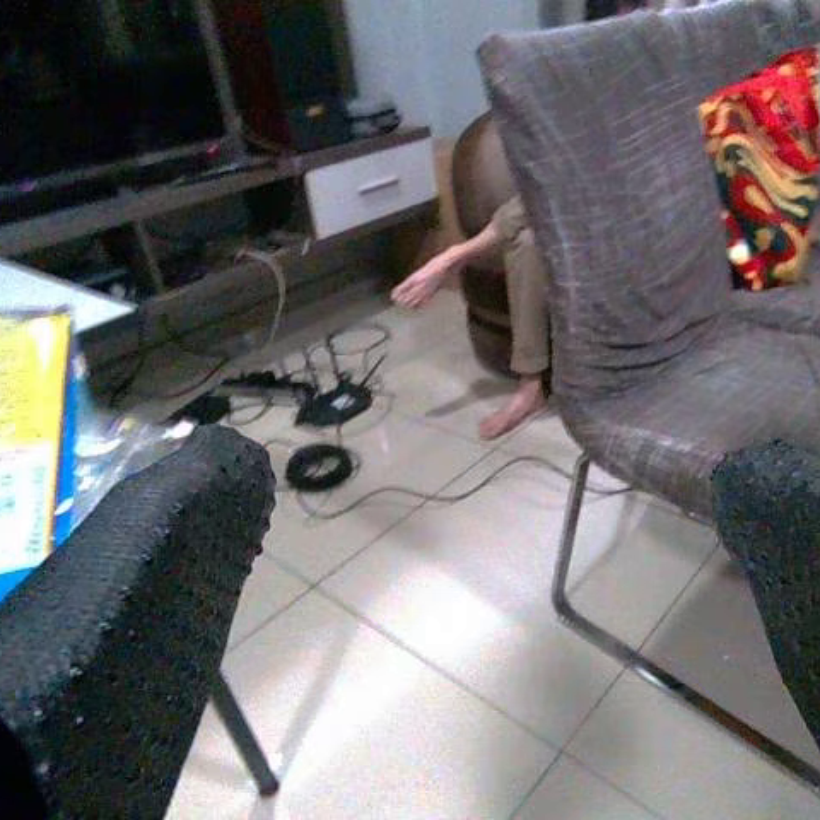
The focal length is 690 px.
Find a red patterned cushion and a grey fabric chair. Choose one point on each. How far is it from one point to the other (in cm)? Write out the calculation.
Red patterned cushion: at (764, 163), depth ~ 110.7 cm
Grey fabric chair: at (675, 255), depth ~ 95.4 cm
Difference across the image ~ 26.6 cm
Depth difference = 110.7 - 95.4 = 15.3 cm
Distance = sqrt(difference across the image**2 + depth difference**2) = sqrt(26.6**2 + 15.3**2) = 30.7 cm
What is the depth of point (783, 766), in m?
0.857
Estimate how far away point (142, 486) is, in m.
0.079
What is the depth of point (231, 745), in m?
0.987
